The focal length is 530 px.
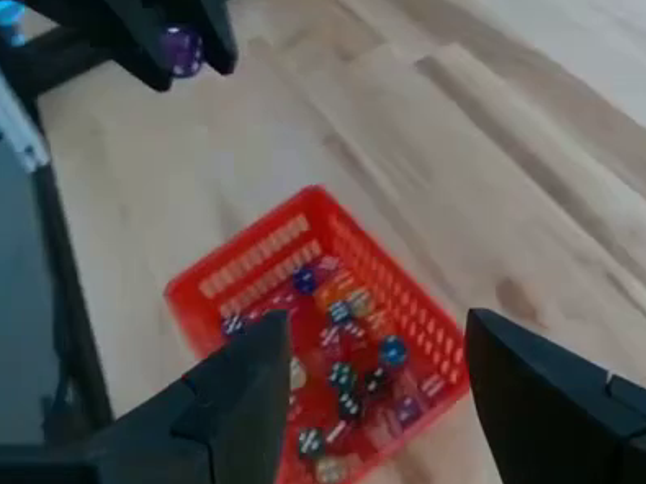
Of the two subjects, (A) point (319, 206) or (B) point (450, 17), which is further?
(B) point (450, 17)

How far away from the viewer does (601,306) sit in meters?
0.305

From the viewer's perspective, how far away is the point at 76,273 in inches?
16.39

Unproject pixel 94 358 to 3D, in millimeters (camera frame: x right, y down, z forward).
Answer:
(-158, 81, 370)

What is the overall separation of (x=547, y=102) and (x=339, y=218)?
200 millimetres

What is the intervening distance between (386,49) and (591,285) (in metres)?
0.272

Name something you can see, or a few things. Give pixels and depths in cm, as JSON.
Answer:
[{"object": "basket", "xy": [318, 344], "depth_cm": 32.4}, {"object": "die", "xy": [182, 51], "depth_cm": 16.6}]

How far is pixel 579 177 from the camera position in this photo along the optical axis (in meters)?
0.353

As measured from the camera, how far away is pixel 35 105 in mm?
556

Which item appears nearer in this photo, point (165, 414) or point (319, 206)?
point (165, 414)

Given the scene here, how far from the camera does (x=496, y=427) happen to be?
8.9cm

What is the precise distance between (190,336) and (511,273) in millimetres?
196

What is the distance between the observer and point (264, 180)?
0.421m

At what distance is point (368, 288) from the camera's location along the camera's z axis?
0.330 m

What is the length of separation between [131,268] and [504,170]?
0.931 feet

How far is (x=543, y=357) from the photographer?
80 millimetres

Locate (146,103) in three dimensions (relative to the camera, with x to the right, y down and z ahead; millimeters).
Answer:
(-169, -133, 513)

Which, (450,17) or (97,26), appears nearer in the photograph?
(97,26)
